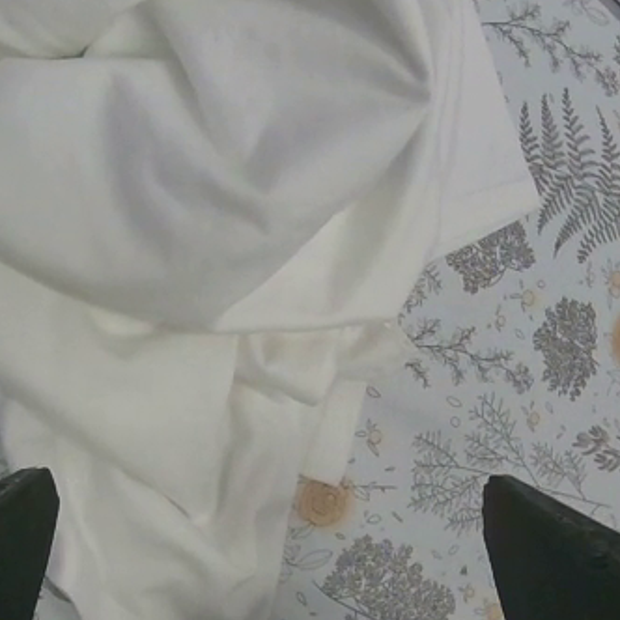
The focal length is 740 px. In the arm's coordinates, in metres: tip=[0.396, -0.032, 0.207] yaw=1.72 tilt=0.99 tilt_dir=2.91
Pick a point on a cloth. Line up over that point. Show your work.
Cloth: pixel (256, 131)
Spot straight below the gripper: (56, 446)
Gap right in the picture ≈ 0.045 m
Gap up in the picture ≈ 0.111 m
Picture right, in the arm's axes = (cos(yaw), sin(yaw)) = (cos(1.72), sin(1.72)) = (-0.149, 0.989)
Picture up, in the arm's axes = (-sin(yaw), cos(yaw)) = (-0.989, -0.149)
Move = gap right × picture right + gap up × picture up = 0.045 × (-0.149, 0.989) + 0.111 × (-0.989, -0.149) = (-0.116, 0.028) m
New position = tip + move = (0.396, -0.032) + (-0.116, 0.028) = (0.280, -0.004) m
Distance to move = √((-0.116)² + 0.028²) = 0.119 m
Lined up before the move (within 0.02 m)? 0.119 ≥ 0.02, so no
